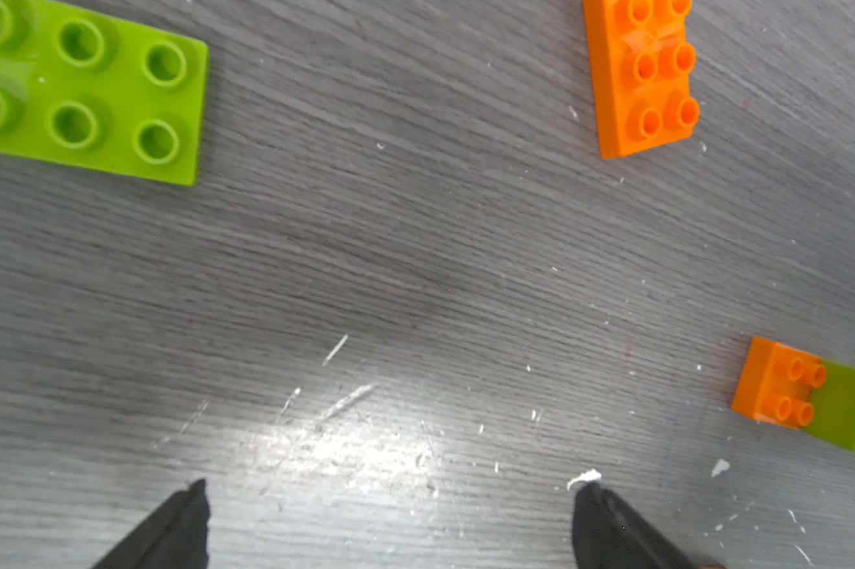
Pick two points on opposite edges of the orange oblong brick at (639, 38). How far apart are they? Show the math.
Actual span ~ 3.3 cm
Edge pixels: (587, 45), (685, 33)
Span in the image = sqrt((685 - 587)**2 + (45 - 33)**2) = 99 px
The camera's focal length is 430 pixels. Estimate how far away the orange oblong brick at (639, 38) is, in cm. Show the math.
Depth = focal length * actual span / span in the image = 430 * 3.3 / 99 = 14.3 cm
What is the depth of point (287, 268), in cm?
12.1
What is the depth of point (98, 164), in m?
0.10
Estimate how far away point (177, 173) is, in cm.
10.1
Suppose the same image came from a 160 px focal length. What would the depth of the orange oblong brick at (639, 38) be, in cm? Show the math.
Depth = focal length * actual span / span in the image = 160 * 3.3 / 99 = 5.3 cm
